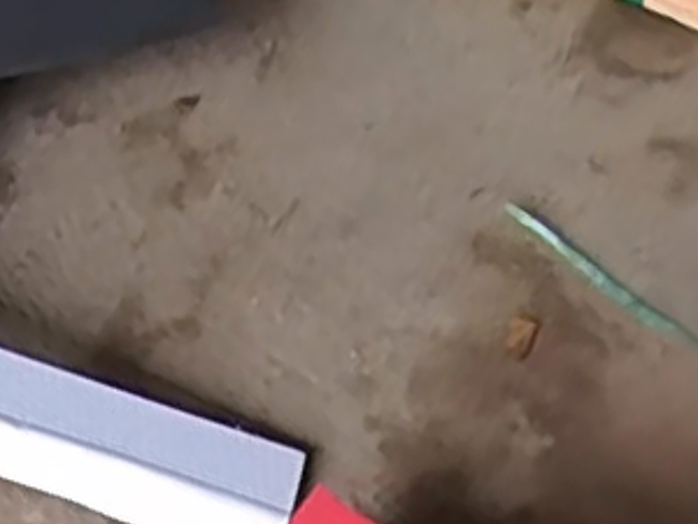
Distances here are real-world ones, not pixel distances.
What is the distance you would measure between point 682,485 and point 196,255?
280 mm

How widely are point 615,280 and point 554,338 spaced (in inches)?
2.13

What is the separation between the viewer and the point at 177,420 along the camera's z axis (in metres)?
0.607

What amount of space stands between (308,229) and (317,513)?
0.232 metres

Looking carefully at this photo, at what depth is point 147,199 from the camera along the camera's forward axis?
73.2 centimetres

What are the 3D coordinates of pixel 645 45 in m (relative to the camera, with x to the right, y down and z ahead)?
(0.191, -0.139, 0.836)

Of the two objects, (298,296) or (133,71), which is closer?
(298,296)

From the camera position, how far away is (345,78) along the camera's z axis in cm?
80.0

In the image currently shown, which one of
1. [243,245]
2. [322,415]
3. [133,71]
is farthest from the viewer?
[133,71]

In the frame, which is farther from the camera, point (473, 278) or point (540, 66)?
point (540, 66)

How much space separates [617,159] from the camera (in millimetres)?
759

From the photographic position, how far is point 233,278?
0.702 metres

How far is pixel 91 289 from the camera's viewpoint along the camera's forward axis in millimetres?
689

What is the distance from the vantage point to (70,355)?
658 mm

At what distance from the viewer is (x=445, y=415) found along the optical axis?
2.141 feet

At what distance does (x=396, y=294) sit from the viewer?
0.704 meters

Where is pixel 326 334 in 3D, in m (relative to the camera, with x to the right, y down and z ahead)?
(-0.012, 0.038, 0.685)

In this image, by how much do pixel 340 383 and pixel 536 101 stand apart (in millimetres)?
234

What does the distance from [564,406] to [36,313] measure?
0.277 m

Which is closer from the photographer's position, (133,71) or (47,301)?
(47,301)

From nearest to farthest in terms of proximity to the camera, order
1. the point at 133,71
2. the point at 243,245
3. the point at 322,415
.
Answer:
the point at 322,415 < the point at 243,245 < the point at 133,71

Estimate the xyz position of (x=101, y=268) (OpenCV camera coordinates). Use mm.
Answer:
(-133, 4, 698)

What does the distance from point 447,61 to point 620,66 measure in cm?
10.9
